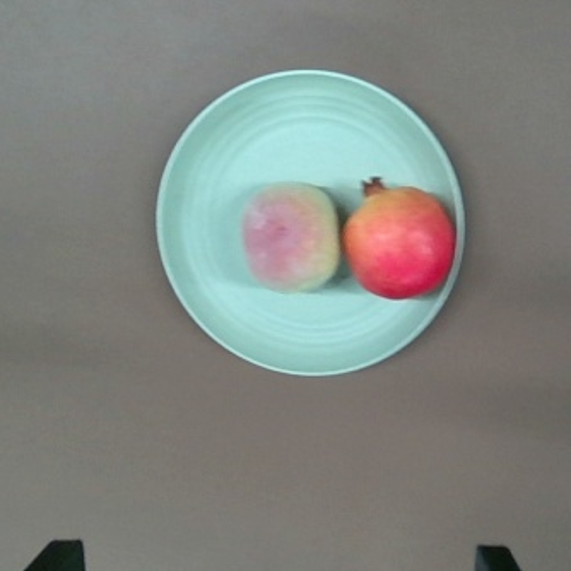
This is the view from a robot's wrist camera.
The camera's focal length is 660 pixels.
The red fruit at pixel (399,238) would end up on which side, right or left, if the picture were turned through 360°?
right

If someone wrote a minus sign in front of their answer for the length of the red fruit at pixel (399,238) minus the length of the green plate at pixel (327,129), did they err?
no

As a diptych made by cutting this image in two, which panel omits the red fruit at pixel (399,238), right or left?
left

